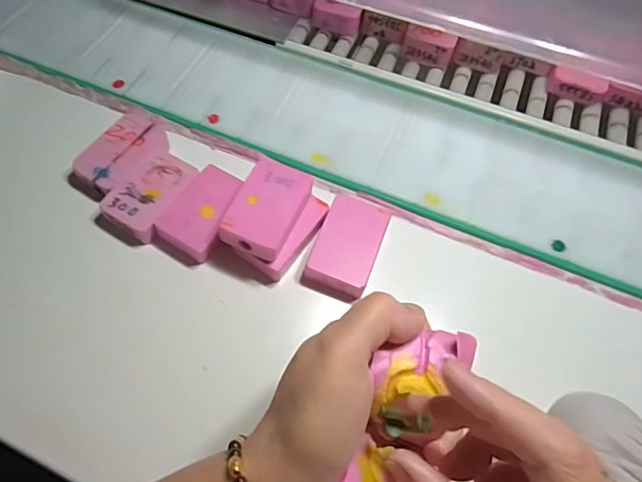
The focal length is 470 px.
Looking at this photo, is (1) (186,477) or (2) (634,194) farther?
(2) (634,194)

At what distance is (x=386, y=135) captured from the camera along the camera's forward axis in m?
0.400

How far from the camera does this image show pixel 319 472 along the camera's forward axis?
0.645 ft

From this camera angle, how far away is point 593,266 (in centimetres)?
36.1

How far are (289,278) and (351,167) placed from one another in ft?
0.353

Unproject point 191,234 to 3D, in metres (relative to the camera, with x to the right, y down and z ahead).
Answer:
(-0.093, -0.005, 0.324)

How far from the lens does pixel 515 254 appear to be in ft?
1.203

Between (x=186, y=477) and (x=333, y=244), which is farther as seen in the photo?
(x=333, y=244)

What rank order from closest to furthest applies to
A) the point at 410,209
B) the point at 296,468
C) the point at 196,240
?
the point at 296,468
the point at 196,240
the point at 410,209

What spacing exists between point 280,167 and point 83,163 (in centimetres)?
15.2

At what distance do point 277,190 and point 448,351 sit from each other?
0.529 ft

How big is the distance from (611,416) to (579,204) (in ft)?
0.573

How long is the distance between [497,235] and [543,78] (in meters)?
0.191

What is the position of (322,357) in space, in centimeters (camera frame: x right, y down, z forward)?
(0.0, 5.0, 20.5)

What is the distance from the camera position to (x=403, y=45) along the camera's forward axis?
0.450 meters

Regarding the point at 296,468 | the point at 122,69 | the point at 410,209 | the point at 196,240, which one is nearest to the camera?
the point at 296,468

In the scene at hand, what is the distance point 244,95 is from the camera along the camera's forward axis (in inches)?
16.09

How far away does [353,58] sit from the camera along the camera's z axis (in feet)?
1.505

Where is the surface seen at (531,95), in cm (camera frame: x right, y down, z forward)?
(19.2, -13.5, 45.5)

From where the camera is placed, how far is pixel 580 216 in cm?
37.5

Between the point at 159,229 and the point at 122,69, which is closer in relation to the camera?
the point at 159,229

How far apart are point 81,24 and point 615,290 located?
51.0cm

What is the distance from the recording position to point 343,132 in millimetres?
398
